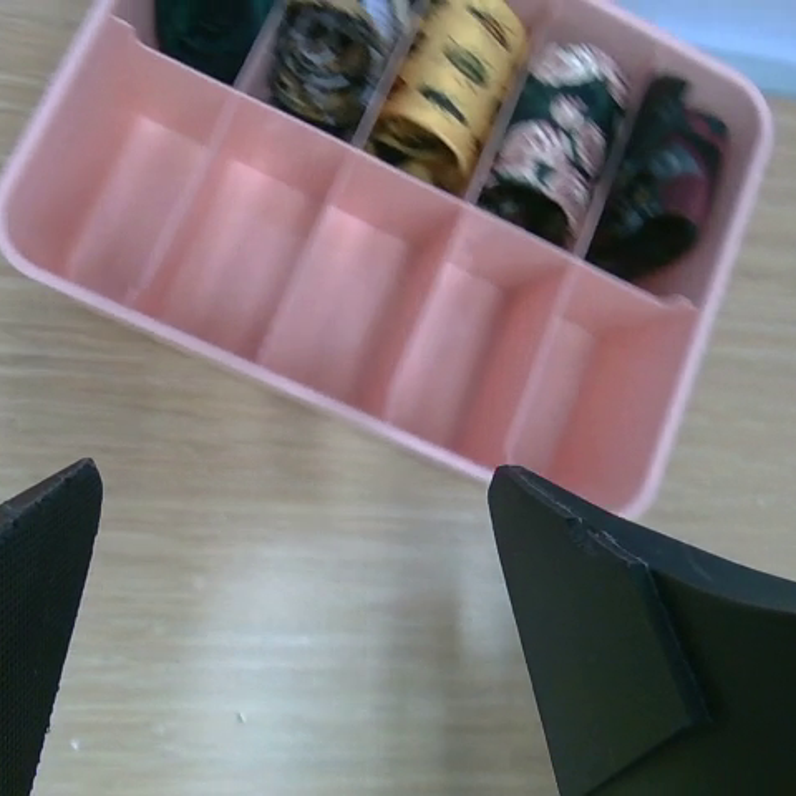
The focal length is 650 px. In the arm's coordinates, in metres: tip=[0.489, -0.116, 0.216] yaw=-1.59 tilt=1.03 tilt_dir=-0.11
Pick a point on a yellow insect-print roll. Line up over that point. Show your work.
Yellow insect-print roll: pixel (455, 78)
Where the gripper would land: (247, 492)
Offset right in the image ≈ 0.087 m
Offset up in the image ≈ 0.186 m
Image right, in the arm's axes = (cos(yaw), sin(yaw)) = (cos(-1.59), sin(-1.59)) = (-0.019, -1.000)
Image up, in the arm's axes = (-sin(yaw), cos(yaw)) = (1.000, -0.019)
Move = offset right × image right + offset up × image up = 0.087 × (-0.019, -1.000) + 0.186 × (1.000, -0.019) = (0.184, -0.091) m
Target = tip + move = (0.489, -0.116) + (0.184, -0.091) = (0.673, -0.207) m
Length of the move = √(0.184² + (-0.091)²) = 0.205 m
Lined up before moving (within 0.02 m)? 0.205 ≥ 0.02, so no
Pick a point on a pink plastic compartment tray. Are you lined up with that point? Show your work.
Pink plastic compartment tray: pixel (231, 231)
Where the gripper would land: (247, 492)
Offset right in the image ≈ -0.011 m
Offset up in the image ≈ 0.140 m
Image right, in the arm's axes = (cos(yaw), sin(yaw)) = (cos(-1.59), sin(-1.59)) = (-0.019, -1.000)
Image up, in the arm's axes = (-sin(yaw), cos(yaw)) = (1.000, -0.019)
Move = offset right × image right + offset up × image up = -0.011 × (-0.019, -1.000) + 0.140 × (1.000, -0.019) = (0.140, 0.008) m
Target = tip + move = (0.489, -0.116) + (0.140, 0.008) = (0.629, -0.108) m
Length of the move = √(0.140² + 0.008²) = 0.140 m
Lined up (within 0.02 m)? 0.140 ≥ 0.02, so no
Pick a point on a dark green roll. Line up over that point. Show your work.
Dark green roll: pixel (208, 33)
Where the gripper would land: (247, 492)
Offset right in the image ≈ -0.025 m
Offset up in the image ≈ 0.216 m
Image right, in the arm's axes = (cos(yaw), sin(yaw)) = (cos(-1.59), sin(-1.59)) = (-0.019, -1.000)
Image up, in the arm's axes = (-sin(yaw), cos(yaw)) = (1.000, -0.019)
Move = offset right × image right + offset up × image up = -0.025 × (-0.019, -1.000) + 0.216 × (1.000, -0.019) = (0.216, 0.021) m
Target = tip + move = (0.489, -0.116) + (0.216, 0.021) = (0.705, -0.095) m
Length of the move = √(0.216² + 0.021²) = 0.217 m
Lined up before moving (within 0.02 m)? 0.217 ≥ 0.02, so no
